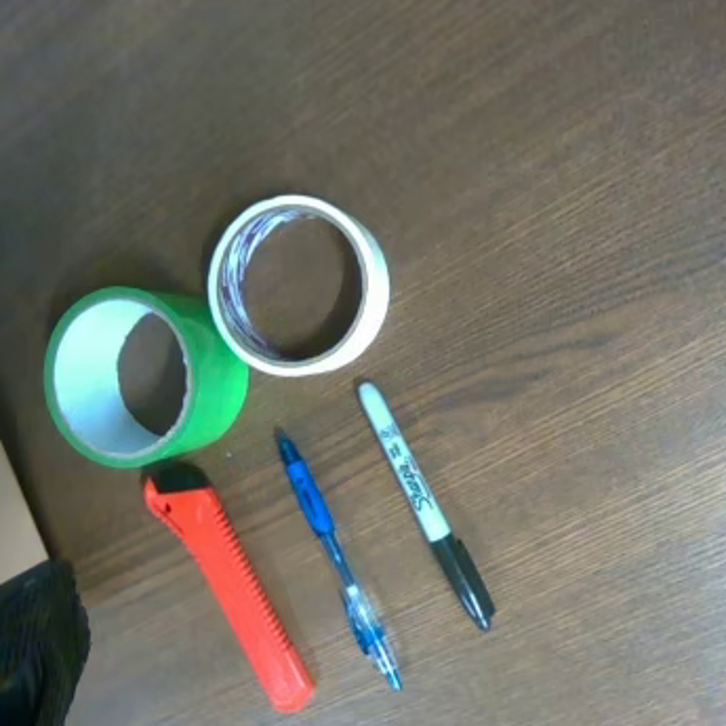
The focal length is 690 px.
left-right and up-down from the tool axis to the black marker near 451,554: right by 1.7 cm / down by 16.6 cm
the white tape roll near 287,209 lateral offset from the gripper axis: left by 6.7 cm
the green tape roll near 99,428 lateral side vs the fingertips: left
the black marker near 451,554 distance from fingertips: 25.6 cm
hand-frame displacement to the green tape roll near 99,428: left by 16.7 cm / down by 11.7 cm / forward by 23.4 cm
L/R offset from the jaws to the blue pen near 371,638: left by 2.4 cm
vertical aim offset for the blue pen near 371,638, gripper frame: down by 21.3 cm
